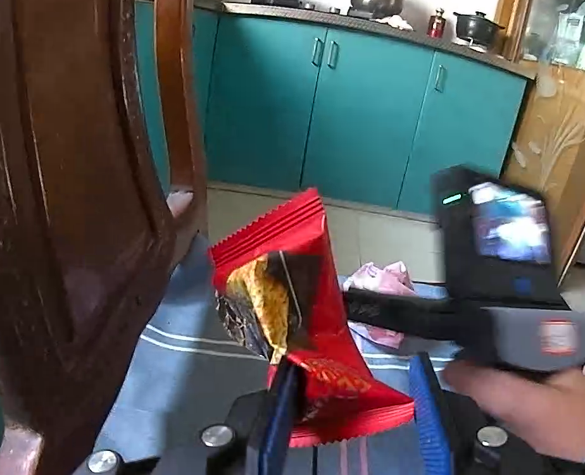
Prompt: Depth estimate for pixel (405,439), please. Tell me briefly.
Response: About 0.251 m from the camera.

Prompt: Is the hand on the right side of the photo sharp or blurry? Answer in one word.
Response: Blurry

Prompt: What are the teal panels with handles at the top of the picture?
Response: Cabinet doors

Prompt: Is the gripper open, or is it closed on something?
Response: It is closed around a red packet.

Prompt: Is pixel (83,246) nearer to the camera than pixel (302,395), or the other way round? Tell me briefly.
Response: It's pixel (302,395).

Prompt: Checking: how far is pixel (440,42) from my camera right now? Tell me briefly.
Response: I'd estimate 1.270 m.

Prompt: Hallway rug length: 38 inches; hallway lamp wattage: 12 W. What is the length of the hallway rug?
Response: The hallway rug is 38 inches long.

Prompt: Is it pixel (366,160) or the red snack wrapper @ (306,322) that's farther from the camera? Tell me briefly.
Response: I think pixel (366,160).

